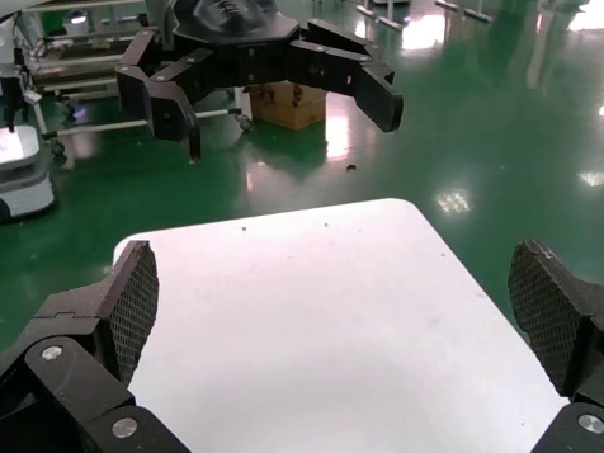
Determine whether the point at column 193, row 426 or the point at column 399, row 340 is closer to the camera.
[A] the point at column 399, row 340
[B] the point at column 193, row 426
=> B
Work out how far the point at column 424, row 112 is from the camera's viewpoint.
[A] 6393 mm
[B] 3030 mm
[C] 1437 mm
=> B
Find the depth of the point at column 352, row 232.
[A] 973 mm
[B] 1859 mm
=> A
For this image, determine the depth of the point at column 594, row 169.
[A] 2445 mm
[B] 7409 mm
[C] 5120 mm
[D] 3538 mm
=> A
Between the point at column 415, row 437 and the point at column 157, row 177, which is nearer the lens?
[A] the point at column 157, row 177
[B] the point at column 415, row 437
=> B
How far off is the point at column 399, row 340 from the point at column 352, row 232?
[A] 963 mm
[B] 504 mm
[C] 264 mm
=> C
how far is the point at column 424, row 112 from the point at column 415, row 437 in real life
[A] 2607 mm
[B] 4079 mm
[C] 1666 mm
=> A
